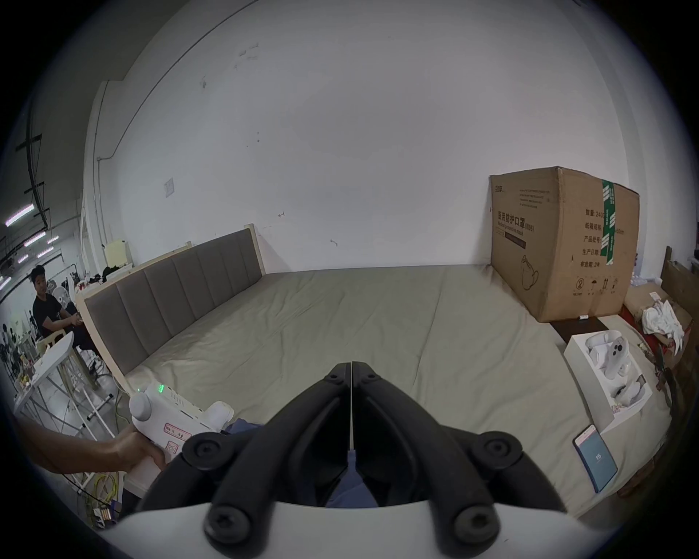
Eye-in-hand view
the spot at (526, 284) vs the spot at (217, 146) closest: the spot at (526, 284)
Distance (the spot at (217, 146), the spot at (526, 284)): 206.6 cm
the spot at (230, 133) / the spot at (418, 241) distance: 152.4 cm
range the spot at (272, 159) to the spot at (362, 187): 62.2 cm
viewer distance to the spot at (407, 180): 98.9 cm
the spot at (362, 187) depth from viewpoint: 106.7 cm
the spot at (272, 159) depth estimate: 111.8 cm
